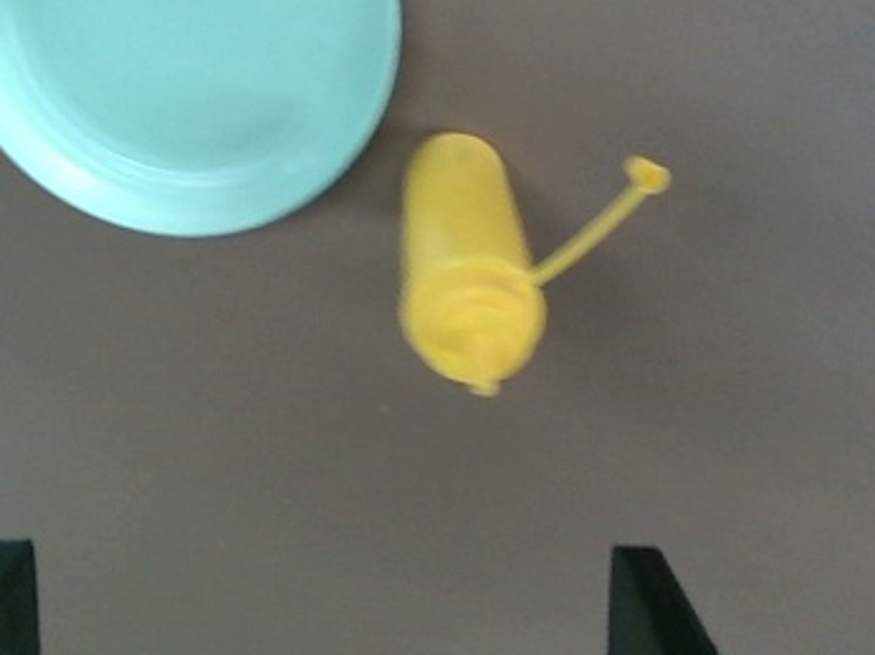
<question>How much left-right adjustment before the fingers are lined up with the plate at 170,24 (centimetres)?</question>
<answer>Centering the tool tip on the plate at 170,24 calls for a sideways translation of 8.9 centimetres to the left.</answer>
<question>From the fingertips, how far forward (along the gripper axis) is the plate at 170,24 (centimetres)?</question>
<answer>Along the gripper's pointing direction, the plate at 170,24 lies ahead of the fingertips by 29.3 centimetres.</answer>
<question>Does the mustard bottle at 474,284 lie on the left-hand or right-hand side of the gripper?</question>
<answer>Aligning the TCP with the mustard bottle at 474,284 requires a shift to the right.</answer>
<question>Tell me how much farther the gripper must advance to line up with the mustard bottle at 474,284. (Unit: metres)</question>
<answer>Along the tool axis, the mustard bottle at 474,284 sits beyond the tool tip by 0.175 metres.</answer>
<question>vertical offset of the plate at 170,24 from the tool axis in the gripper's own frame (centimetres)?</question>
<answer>The up/down move of the end effector in its own frame that lines it up with the plate at 170,24 is 11.1 centimetres up.</answer>
